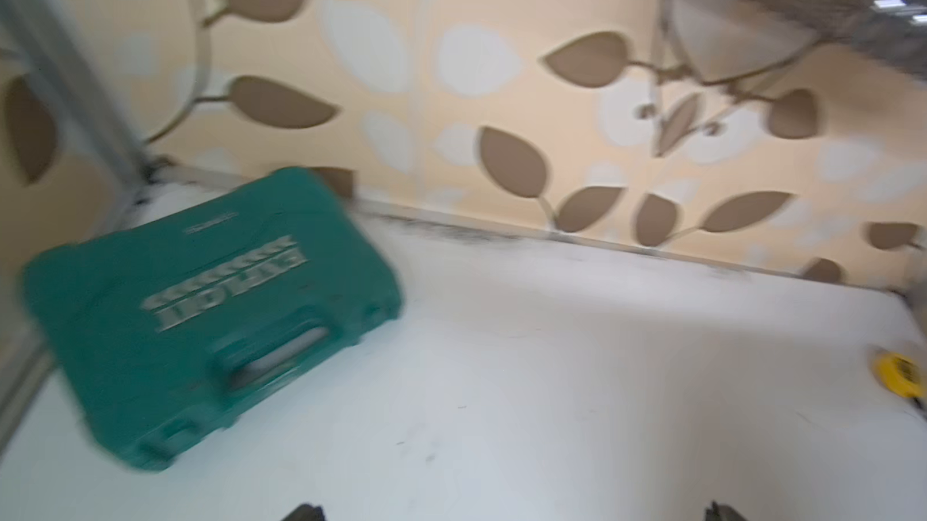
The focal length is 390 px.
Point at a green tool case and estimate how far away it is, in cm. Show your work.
Pixel: (190, 309)
Opposite edges: (155, 220), (269, 394)
Span in the image = sqrt((269 - 155)^2 + (394 - 220)^2) = 208 px
Real span ≈ 18.5 cm
Distance = focal length * real span / span in the image = 390 * 18.5 / 208 = 34.7 cm
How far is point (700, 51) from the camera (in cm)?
38.0
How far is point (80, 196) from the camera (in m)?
0.382
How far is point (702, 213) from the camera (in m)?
0.547
